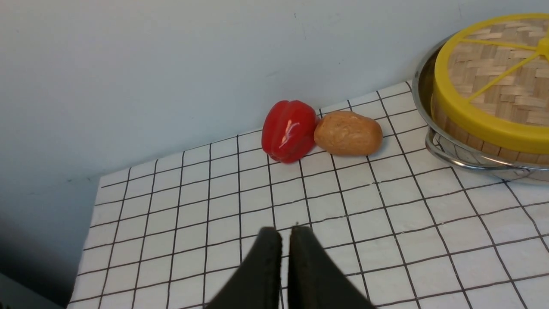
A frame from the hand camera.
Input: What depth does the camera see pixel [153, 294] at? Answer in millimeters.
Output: 483 millimeters
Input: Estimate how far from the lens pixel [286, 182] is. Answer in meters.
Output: 0.543 meters
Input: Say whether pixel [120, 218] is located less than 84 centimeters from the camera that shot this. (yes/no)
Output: Yes
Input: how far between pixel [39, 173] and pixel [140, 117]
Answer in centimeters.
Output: 20.9 centimeters
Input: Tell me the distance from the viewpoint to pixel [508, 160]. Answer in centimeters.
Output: 39.5 centimeters
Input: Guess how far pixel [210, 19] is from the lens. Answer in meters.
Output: 0.505 meters
